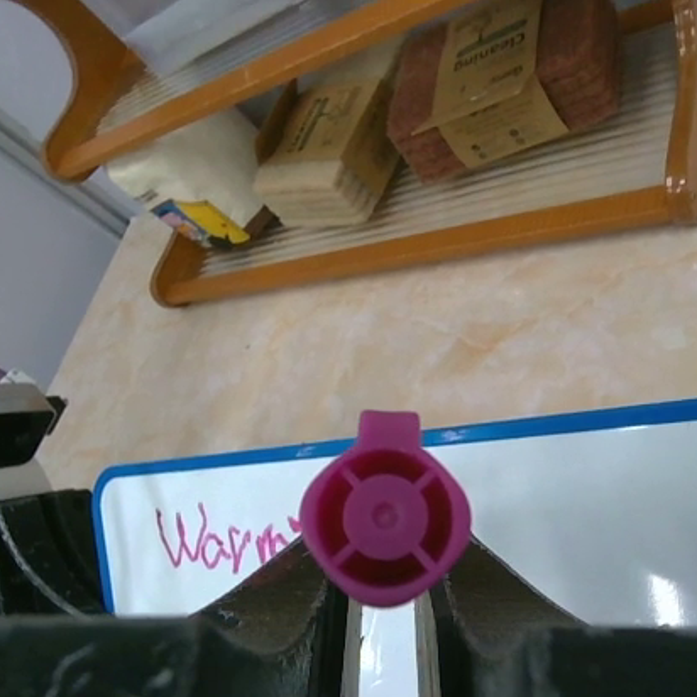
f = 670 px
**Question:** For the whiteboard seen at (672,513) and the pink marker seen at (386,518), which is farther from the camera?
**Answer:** the whiteboard

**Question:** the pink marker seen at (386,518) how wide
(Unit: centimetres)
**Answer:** approximately 1.7cm

